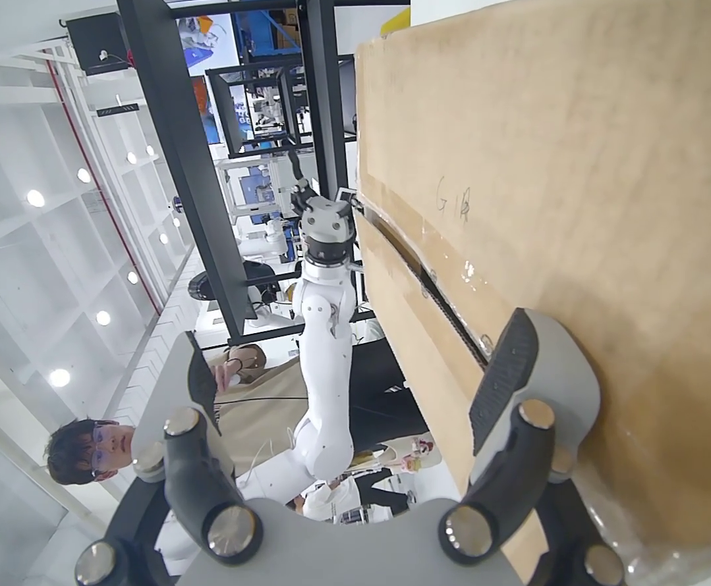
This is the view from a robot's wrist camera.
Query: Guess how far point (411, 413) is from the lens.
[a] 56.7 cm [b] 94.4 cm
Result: b
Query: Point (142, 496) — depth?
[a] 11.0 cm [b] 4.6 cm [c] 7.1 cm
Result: c
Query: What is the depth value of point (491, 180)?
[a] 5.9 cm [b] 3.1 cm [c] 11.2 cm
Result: c
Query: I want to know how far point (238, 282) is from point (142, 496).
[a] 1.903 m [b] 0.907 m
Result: b
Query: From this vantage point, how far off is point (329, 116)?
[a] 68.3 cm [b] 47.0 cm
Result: a
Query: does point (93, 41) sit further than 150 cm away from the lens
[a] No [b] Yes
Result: b
